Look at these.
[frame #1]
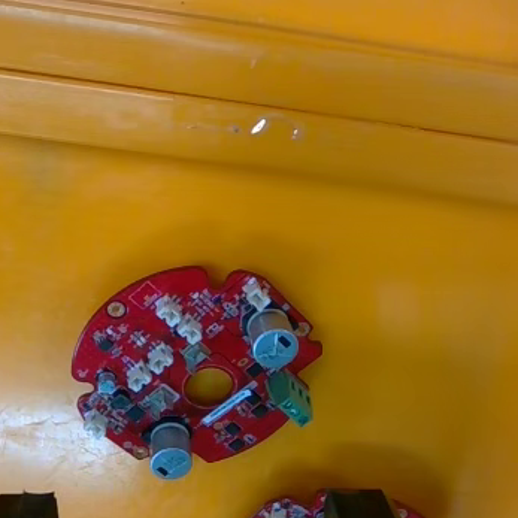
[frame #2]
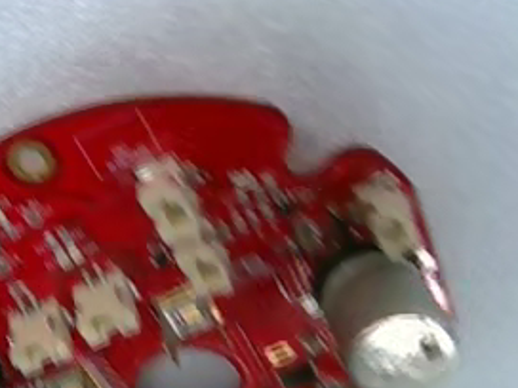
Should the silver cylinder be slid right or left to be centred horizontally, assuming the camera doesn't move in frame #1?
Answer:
right
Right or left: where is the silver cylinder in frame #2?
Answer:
right
